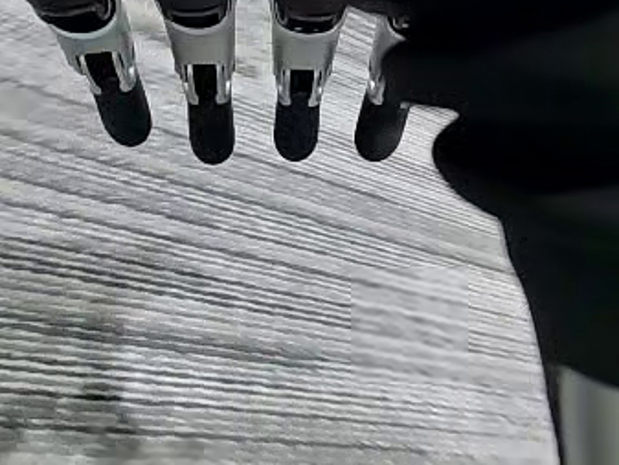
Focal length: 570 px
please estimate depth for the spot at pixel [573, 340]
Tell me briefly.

6.3cm or so.

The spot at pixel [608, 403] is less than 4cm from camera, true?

no

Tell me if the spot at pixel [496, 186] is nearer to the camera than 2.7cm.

no

